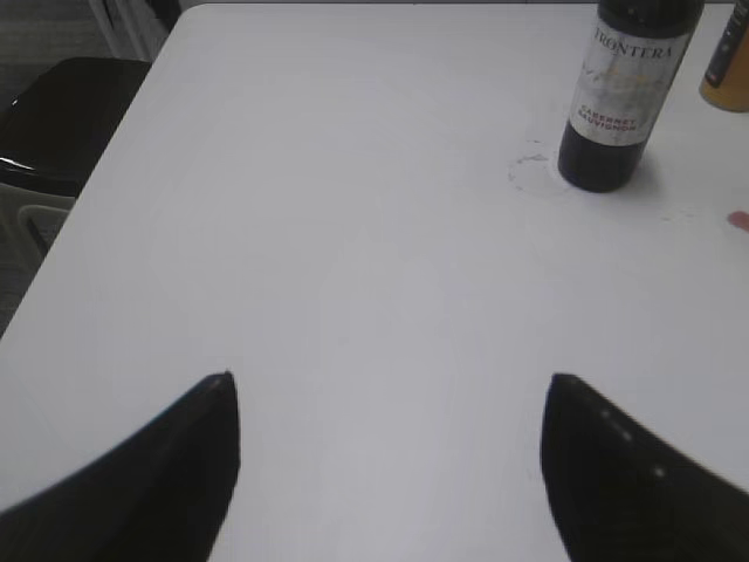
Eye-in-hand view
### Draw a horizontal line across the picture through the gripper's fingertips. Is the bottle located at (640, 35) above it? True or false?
true

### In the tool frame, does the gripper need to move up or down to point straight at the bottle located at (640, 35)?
up

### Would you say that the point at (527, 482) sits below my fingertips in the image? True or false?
true

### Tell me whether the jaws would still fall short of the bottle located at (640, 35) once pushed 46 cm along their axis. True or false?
false

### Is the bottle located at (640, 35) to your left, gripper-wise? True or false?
false

